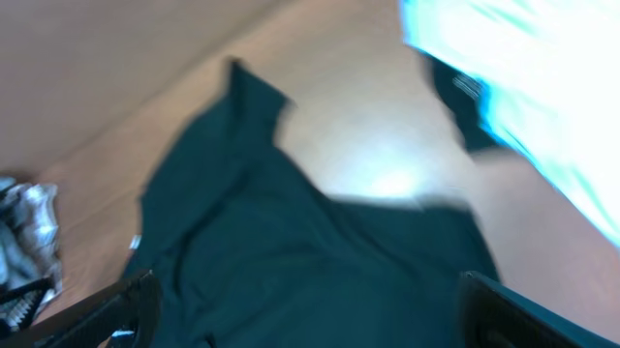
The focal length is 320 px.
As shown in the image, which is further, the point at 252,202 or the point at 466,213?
the point at 252,202

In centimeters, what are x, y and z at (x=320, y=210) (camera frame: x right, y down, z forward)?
(2.0, 5.6, 47.3)

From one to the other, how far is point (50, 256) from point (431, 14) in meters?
0.816

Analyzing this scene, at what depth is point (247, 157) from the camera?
1.745ft

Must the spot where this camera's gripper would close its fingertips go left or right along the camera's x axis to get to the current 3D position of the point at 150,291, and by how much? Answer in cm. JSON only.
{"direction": "left", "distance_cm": 4.5}

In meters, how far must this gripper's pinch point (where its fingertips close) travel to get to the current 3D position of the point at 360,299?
0.369

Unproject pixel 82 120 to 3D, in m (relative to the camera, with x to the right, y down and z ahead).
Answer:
(-0.441, -0.103, 0.612)

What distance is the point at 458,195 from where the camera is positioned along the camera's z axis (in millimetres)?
415

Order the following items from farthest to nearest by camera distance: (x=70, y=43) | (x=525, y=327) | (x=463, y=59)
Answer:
1. (x=70, y=43)
2. (x=463, y=59)
3. (x=525, y=327)

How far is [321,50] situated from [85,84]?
413 mm

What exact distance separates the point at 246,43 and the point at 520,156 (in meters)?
0.483

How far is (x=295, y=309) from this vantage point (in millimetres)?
454

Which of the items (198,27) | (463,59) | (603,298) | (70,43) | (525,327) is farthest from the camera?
(198,27)

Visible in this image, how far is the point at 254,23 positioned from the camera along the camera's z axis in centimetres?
58.0

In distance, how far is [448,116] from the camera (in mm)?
440

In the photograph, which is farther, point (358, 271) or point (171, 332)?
point (171, 332)

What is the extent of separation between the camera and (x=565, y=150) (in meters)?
0.368

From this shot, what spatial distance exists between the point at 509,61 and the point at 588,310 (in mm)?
309

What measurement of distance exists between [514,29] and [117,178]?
713 mm

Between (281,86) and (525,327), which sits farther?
(281,86)

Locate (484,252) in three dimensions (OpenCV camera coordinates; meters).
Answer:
(0.223, 0.101, 0.392)

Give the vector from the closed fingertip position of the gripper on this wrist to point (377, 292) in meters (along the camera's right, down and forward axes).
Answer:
(0.095, 0.127, 0.328)

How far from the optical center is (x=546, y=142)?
0.376 metres

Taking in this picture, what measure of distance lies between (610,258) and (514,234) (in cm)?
9.3

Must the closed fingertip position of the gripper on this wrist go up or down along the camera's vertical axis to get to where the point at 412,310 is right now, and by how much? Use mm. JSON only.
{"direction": "down", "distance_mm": 145}

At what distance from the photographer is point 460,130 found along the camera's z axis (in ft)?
1.397

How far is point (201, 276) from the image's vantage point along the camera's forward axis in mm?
514
